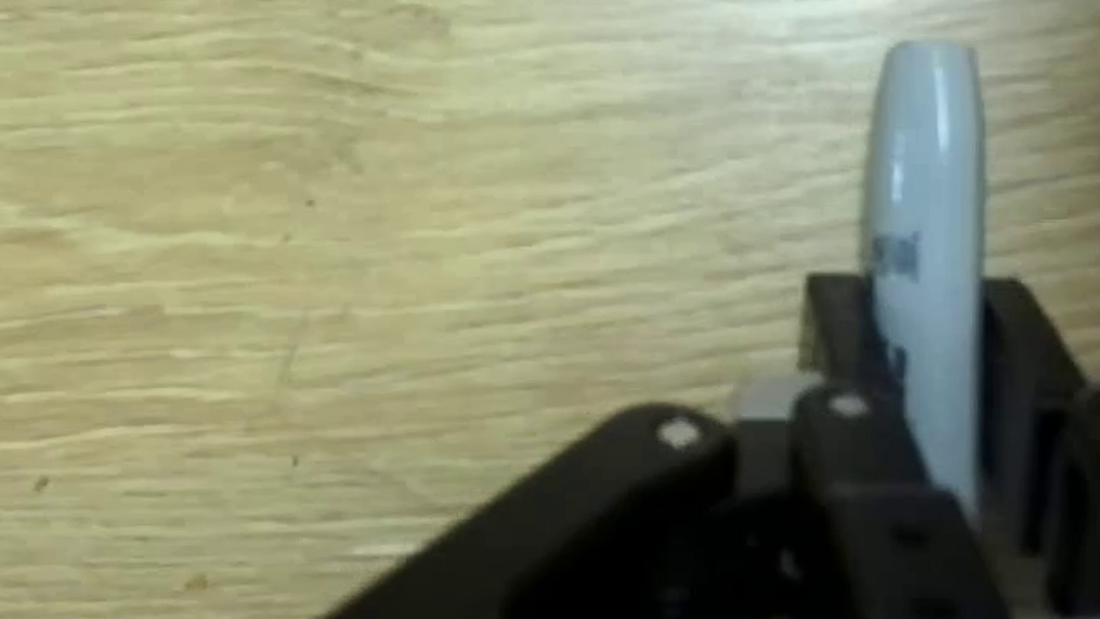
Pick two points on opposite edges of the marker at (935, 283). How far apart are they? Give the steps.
Physical span ≈ 1.4 cm
Endpoints: (873, 283), (981, 283)
Apparent span = 981 - 873 = 108 px
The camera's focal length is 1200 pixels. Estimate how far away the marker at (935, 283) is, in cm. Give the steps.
Distance = focal length · physical span / apparent span = 1200 · 1.4 / 108 = 15.6 cm
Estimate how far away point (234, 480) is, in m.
0.194
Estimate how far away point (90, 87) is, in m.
0.192
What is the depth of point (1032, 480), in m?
0.142
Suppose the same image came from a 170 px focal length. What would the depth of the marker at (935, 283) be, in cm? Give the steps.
Distance = focal length · physical span / apparent span = 170 · 1.4 / 108 = 2.2 cm
